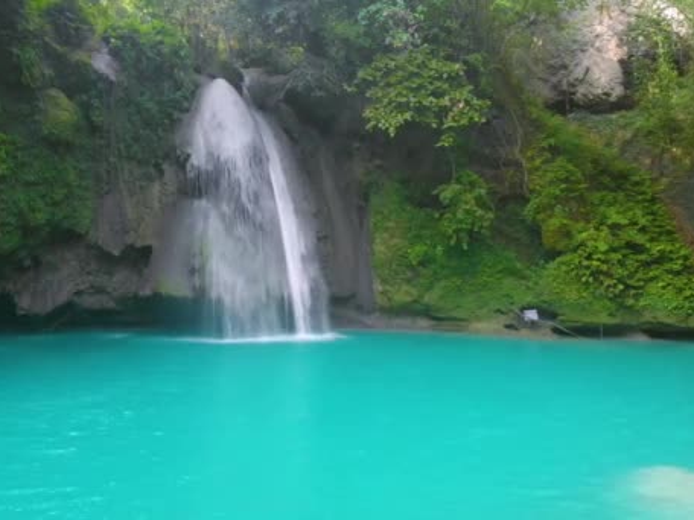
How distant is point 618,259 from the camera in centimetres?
1498

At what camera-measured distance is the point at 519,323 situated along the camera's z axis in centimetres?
1535

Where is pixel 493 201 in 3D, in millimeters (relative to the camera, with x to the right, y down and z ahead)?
(2872, -1145, 16507)

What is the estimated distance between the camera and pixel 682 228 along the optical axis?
50.4 feet

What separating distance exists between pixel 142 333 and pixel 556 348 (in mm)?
7125

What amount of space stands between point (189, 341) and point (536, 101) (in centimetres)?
848

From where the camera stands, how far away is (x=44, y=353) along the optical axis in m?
12.4

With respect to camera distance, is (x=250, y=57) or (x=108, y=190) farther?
(x=250, y=57)

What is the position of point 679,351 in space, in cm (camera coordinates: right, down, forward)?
(522, 144, 1320)

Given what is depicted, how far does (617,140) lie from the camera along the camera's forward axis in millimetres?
16270

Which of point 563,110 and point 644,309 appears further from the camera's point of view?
point 563,110

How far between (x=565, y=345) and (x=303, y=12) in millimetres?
8302

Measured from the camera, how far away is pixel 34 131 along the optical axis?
45.2ft

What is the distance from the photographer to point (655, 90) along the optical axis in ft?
52.8

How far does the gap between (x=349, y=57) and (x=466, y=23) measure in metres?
2.40

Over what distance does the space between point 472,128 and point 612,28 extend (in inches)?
164

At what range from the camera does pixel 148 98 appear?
15.4 metres

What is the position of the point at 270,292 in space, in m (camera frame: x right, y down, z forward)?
(-1.38, 0.59, 15.20)

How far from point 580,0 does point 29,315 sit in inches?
453

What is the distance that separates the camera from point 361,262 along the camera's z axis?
54.9 feet
